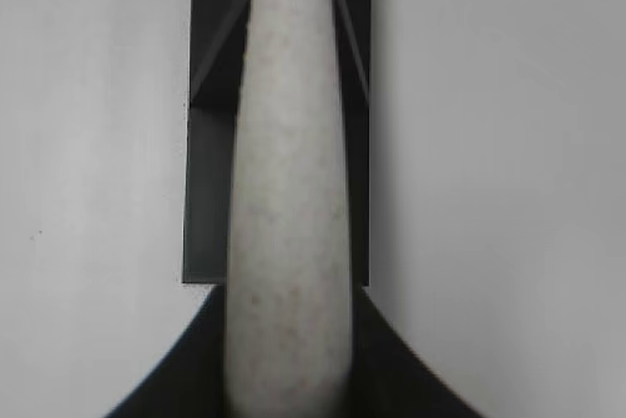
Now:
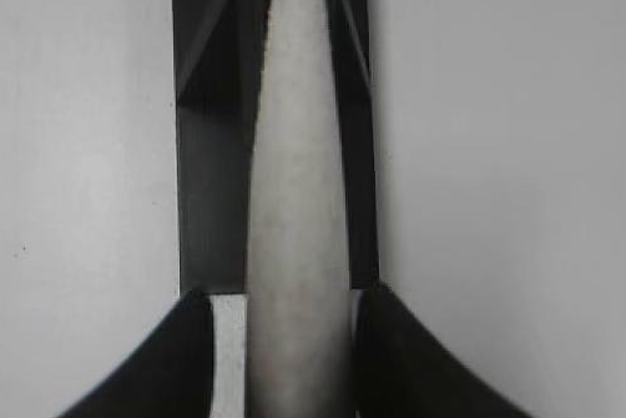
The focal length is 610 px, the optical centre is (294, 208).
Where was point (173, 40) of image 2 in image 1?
[190, 46]
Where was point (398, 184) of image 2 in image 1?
[394, 191]
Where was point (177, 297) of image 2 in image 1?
[181, 289]
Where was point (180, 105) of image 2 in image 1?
[193, 106]
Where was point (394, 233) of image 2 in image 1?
[388, 237]
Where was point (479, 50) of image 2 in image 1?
[476, 70]
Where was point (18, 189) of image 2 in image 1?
[37, 176]
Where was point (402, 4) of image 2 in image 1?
[405, 23]
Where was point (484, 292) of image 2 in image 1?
[470, 298]
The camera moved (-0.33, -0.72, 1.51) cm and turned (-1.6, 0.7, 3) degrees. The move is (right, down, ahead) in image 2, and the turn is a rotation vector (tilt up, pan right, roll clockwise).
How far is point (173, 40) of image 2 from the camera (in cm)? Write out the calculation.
Same point in image 1: (190, 46)
Lens distortion: small
Without the rotation = (190, 46) rotated by (1.6, -0.7, -3) degrees = (173, 33)
Parallax in y = 33 − 40 = -7 px, too small to triangulate
Depth by eye ≈ 24.7 cm
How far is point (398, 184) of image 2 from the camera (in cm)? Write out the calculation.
Same point in image 1: (394, 191)
Lens distortion: small
Without the rotation = (394, 191) rotated by (1.6, -0.7, -3) degrees = (385, 169)
Parallax in y = 169 − 184 = -15 px
Pixels from centre = 169 − 208 = -39 px
Depth = (focal length × move down − pixels from centre × move ahead) / parallax = (610 × (-0.72) − (-39) × 1.51) / (-15) = (-439.2 − (-58.89)) / (-15) = -380.31 / (-15) = 25.4 cm
